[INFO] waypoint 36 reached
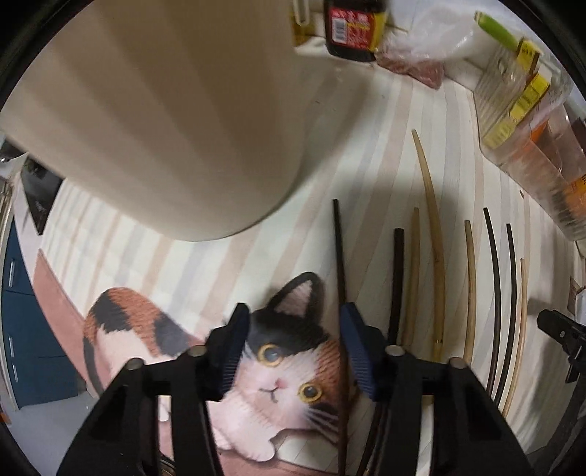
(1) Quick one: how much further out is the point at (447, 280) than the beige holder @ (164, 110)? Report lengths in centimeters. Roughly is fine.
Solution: 9 cm.
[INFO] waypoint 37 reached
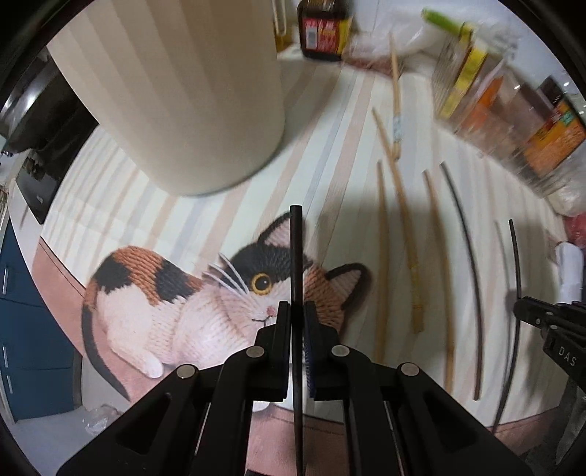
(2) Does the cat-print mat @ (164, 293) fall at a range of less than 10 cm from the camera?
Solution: No.
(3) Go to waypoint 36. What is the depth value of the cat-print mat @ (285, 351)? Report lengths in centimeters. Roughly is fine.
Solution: 14 cm.
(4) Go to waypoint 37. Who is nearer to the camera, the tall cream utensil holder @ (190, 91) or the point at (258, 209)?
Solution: The tall cream utensil holder @ (190, 91).
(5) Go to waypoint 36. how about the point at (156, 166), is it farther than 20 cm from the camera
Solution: No.
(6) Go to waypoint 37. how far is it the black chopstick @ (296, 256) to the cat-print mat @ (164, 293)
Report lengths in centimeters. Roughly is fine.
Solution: 12 cm.
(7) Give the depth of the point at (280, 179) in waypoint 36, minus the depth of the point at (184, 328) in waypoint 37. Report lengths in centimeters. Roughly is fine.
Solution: -2 cm.
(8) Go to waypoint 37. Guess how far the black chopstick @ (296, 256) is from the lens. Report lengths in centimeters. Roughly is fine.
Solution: 13 cm.
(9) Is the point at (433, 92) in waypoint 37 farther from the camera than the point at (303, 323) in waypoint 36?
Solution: Yes.
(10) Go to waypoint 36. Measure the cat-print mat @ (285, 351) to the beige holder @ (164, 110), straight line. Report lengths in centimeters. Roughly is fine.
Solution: 15 cm.
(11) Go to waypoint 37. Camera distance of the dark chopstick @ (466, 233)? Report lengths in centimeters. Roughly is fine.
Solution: 17 cm.
